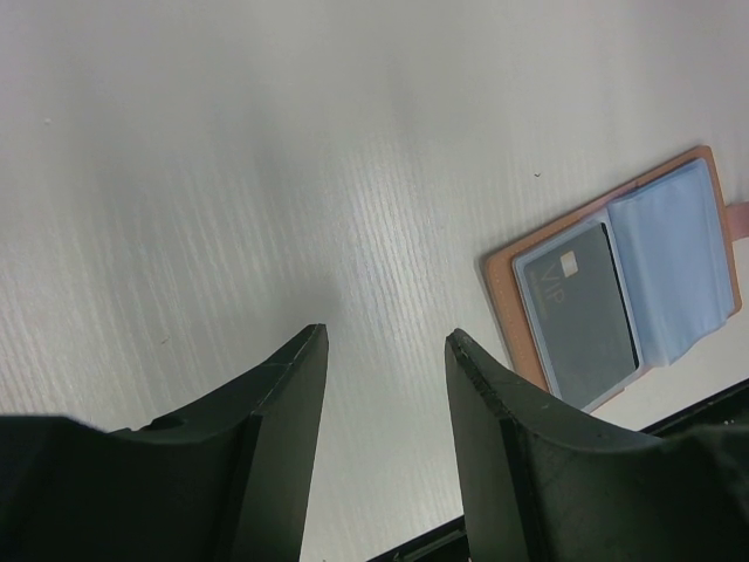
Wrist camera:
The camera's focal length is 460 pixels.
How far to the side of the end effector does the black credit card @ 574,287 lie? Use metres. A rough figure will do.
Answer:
0.09 metres right.
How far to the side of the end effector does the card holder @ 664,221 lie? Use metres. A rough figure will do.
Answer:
0.15 metres right.
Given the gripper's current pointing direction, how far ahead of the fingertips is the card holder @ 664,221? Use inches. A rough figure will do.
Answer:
4 inches.
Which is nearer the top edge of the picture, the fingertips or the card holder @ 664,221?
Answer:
The card holder @ 664,221.
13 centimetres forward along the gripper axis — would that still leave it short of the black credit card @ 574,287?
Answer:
Nope.
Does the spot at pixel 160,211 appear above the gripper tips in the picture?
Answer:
Yep.
